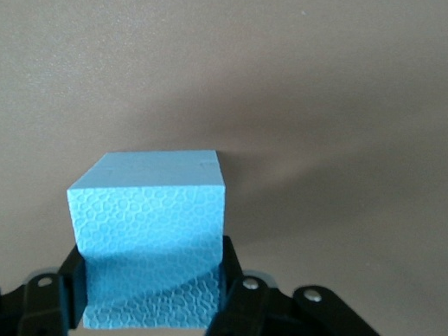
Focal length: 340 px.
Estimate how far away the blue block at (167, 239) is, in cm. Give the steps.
True span ~ 5.7 cm
Edges: (76, 240), (222, 239)
Apparent span = sqrt((222 - 76)**2 + (240 - 239)**2) = 146 px
Depth = focal length * true span / apparent span = 340 * 5.7 / 146 = 13.3 cm
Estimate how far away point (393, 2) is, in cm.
16.8
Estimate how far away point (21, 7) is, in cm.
17.6
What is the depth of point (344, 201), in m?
0.184
